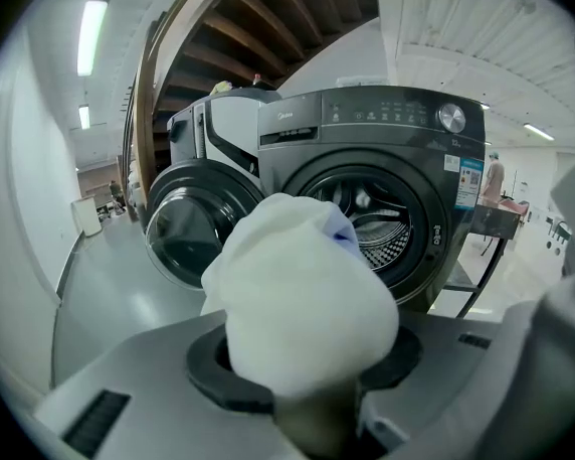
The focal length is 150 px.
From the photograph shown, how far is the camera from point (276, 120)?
1.165ft

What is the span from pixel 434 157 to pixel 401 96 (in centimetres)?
14.5

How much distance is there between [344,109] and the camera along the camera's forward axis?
0.26 metres

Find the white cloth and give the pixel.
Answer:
(307, 304)

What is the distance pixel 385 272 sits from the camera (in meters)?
0.40

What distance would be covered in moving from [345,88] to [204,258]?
535mm

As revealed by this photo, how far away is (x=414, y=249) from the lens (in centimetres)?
30.8

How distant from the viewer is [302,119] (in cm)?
31.8

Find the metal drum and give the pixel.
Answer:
(384, 233)

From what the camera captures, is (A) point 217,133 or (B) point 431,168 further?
(A) point 217,133

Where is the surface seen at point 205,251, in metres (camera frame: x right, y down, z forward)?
(-0.210, 0.055, 0.368)

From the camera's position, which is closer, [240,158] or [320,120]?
[320,120]

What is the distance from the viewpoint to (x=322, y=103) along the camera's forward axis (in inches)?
11.00

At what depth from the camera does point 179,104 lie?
1.04 metres

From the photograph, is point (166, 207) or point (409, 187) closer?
point (409, 187)

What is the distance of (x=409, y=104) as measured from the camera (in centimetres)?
19.0

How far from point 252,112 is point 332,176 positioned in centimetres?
51.7

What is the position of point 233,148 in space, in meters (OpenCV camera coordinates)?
(-0.246, -0.360, 0.611)

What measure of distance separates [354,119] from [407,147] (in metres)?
0.13
